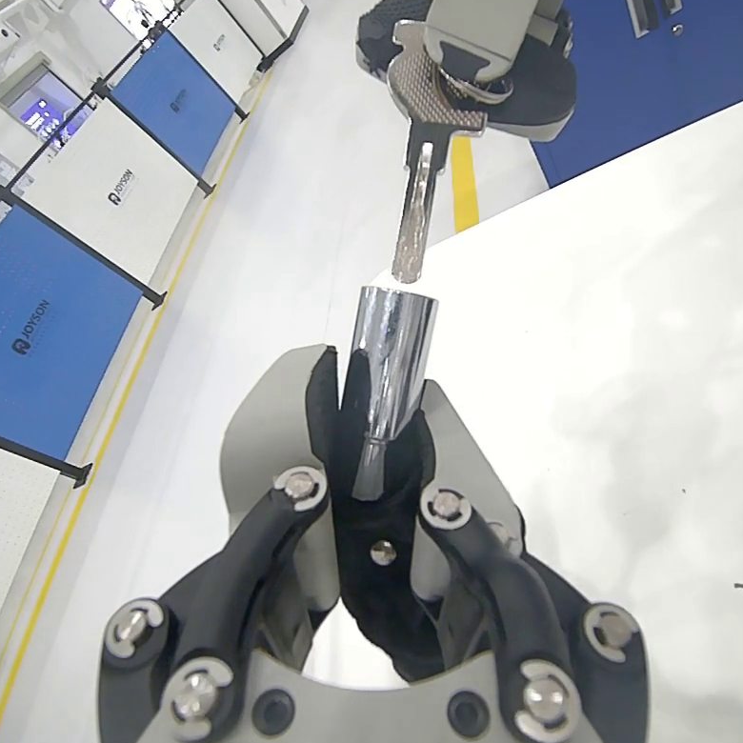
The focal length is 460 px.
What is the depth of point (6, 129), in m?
4.047
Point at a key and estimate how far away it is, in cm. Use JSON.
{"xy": [413, 78], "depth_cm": 10.6}
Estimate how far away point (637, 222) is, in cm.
51.3
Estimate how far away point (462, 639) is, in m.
0.083
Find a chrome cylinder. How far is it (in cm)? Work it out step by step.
Position in the image: (391, 332)
Opposite edges: (364, 499), (400, 290)
Size in pixels = √((400 − 364)² + (499 − 290)²) = 212 px
Physical size ≈ 5.1 cm
Distance = focal length × physical size / size in pixels = 460 × 5.1 / 212 = 11.1 cm
